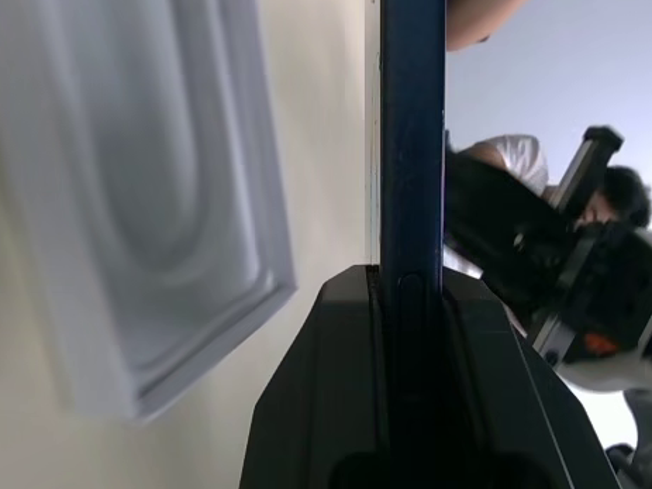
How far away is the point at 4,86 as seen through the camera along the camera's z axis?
116 millimetres

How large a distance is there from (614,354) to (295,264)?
0.129 meters

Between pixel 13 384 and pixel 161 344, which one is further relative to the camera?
pixel 161 344

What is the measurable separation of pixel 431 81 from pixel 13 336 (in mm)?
102

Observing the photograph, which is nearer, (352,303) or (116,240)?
(352,303)

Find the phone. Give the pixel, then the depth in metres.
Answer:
(413, 104), 0.075 metres

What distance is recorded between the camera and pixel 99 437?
14.1cm

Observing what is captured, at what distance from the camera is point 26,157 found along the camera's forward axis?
12.1 cm

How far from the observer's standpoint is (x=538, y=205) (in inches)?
7.61

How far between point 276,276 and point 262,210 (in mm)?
30

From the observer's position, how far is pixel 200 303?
0.594 feet

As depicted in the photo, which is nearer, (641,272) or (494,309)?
(494,309)

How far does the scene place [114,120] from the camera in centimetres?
14.2

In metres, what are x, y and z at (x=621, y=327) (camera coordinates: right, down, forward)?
(0.098, 0.028, 0.180)

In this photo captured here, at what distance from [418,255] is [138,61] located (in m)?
0.109

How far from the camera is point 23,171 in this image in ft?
0.394

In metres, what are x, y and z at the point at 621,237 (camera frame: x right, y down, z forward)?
(0.098, -0.002, 0.178)

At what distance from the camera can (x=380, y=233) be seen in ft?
0.258
